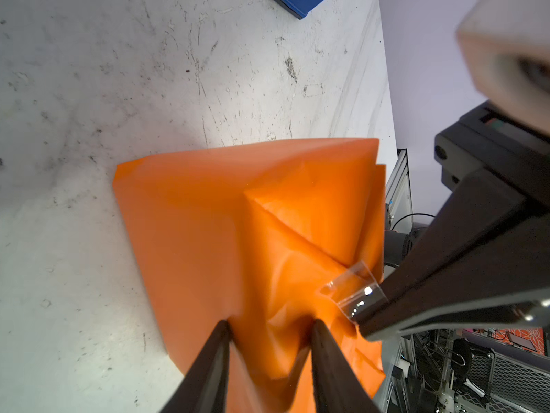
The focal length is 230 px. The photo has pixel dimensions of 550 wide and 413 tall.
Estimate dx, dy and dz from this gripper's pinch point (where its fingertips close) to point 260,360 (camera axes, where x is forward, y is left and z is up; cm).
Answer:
(-1.5, 0.3, 0.1)

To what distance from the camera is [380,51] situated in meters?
0.476

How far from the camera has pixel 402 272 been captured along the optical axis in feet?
0.331

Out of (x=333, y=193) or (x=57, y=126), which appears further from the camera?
(x=57, y=126)

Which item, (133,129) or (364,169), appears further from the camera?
(133,129)

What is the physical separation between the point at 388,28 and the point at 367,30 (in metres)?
0.124

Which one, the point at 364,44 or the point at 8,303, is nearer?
the point at 8,303

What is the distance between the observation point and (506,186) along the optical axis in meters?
0.087

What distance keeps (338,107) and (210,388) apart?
372mm

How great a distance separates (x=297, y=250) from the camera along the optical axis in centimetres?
7.6

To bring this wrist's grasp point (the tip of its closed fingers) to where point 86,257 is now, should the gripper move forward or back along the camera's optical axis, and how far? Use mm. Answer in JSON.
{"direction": "forward", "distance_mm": 45}

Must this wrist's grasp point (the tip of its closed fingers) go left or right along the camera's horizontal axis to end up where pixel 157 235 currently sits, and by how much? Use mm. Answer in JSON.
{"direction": "left", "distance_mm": 57}

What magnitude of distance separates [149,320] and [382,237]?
0.552ft

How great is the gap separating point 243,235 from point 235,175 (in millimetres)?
19

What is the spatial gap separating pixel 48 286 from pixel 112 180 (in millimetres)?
65

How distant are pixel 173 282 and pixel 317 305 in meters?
0.075

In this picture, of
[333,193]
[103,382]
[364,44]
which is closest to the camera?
[333,193]

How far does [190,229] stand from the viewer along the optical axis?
9.0 centimetres

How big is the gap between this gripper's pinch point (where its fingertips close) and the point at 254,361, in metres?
0.014

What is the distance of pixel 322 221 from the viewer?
86mm

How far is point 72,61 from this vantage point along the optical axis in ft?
0.420

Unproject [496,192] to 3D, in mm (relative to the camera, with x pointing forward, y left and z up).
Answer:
(88, -83, 5)

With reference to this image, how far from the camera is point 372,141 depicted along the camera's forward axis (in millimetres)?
111

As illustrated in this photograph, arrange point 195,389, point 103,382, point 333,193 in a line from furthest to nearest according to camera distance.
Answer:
point 103,382
point 333,193
point 195,389

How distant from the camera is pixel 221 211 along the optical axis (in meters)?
0.072

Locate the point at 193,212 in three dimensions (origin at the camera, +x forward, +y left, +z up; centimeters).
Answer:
(8.5, 3.0, -0.2)

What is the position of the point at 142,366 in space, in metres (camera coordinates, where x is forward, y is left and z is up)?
(0.169, 0.097, -0.109)
